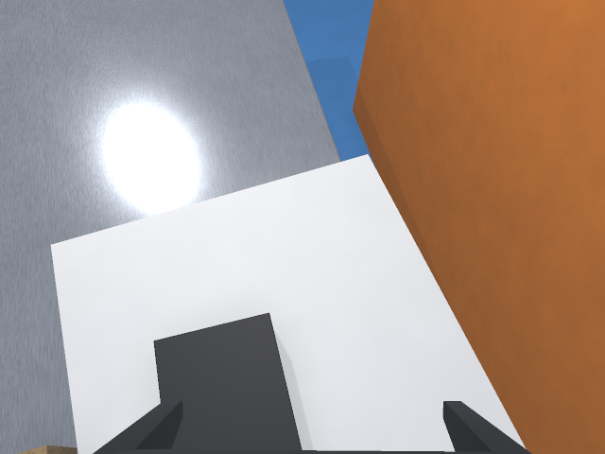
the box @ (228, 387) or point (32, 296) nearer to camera box @ (228, 387)
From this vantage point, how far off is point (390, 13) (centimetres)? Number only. 109.0
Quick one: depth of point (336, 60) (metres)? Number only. 1.638
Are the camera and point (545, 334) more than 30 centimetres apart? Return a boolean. True
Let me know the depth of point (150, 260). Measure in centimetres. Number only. 45.1
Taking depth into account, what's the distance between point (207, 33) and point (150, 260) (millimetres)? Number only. 334
